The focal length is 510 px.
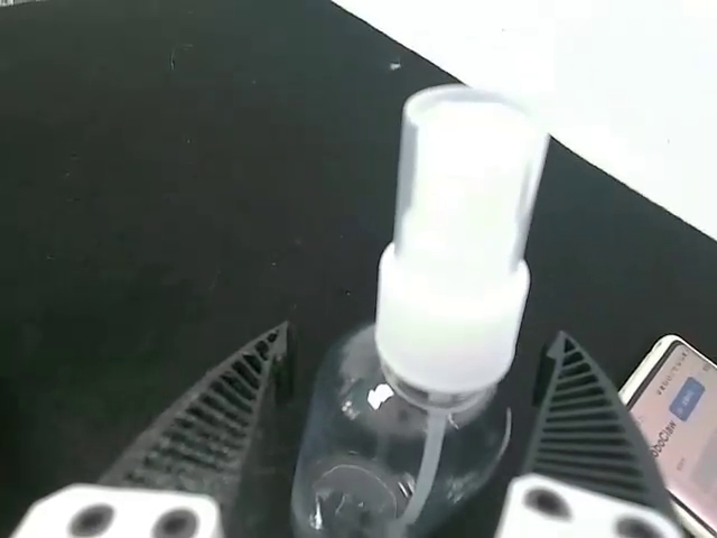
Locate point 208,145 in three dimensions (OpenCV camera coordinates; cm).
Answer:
(-7.5, -6.2, 26.7)

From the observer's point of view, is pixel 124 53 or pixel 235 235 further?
pixel 124 53

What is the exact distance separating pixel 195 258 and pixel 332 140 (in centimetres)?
11.1

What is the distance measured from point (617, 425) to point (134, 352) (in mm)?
159

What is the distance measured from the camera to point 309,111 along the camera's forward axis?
300 mm

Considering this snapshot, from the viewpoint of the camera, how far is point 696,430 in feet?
0.633

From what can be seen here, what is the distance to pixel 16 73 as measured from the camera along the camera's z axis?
0.284 m

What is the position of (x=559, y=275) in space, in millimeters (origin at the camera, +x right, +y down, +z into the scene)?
(102, 6, 251)

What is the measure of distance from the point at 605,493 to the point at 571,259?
0.198 m

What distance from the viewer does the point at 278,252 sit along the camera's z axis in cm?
22.8

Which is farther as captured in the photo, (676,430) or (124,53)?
(124,53)

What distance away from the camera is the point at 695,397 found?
202 millimetres

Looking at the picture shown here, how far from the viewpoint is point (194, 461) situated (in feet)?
0.286

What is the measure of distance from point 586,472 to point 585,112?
0.992ft

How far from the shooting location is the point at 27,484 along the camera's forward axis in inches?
6.11

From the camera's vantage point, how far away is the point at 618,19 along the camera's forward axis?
0.296 m

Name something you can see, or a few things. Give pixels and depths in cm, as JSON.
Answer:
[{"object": "phone", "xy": [672, 416], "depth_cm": 19.5}]

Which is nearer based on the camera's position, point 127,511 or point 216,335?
point 127,511
